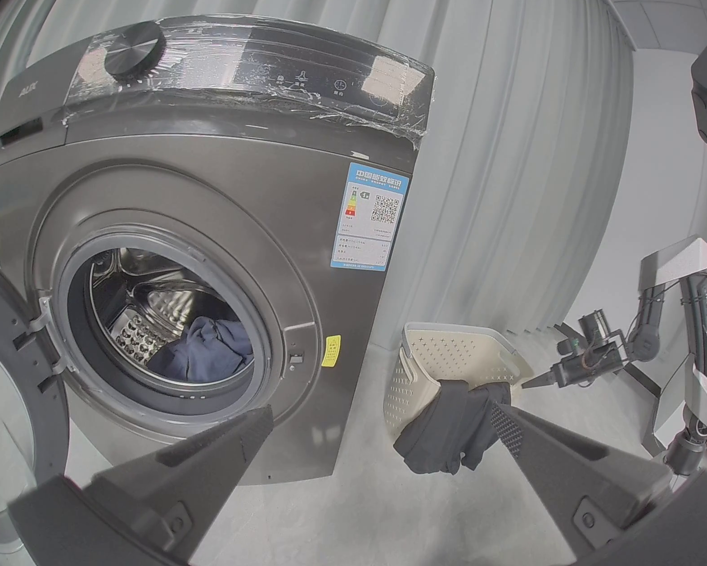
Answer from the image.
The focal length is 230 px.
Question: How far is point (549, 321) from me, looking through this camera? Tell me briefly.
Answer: From where the picture was taken, point (549, 321) is about 158.1 centimetres away.

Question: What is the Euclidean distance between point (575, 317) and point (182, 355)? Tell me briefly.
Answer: Point (575, 317) and point (182, 355) sit about 260.3 centimetres from each other.

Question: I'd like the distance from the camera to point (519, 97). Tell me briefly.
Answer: The camera sees point (519, 97) at a depth of 70.1 centimetres.

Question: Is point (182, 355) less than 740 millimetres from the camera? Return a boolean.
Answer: True

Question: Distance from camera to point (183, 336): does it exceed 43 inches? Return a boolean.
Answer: False

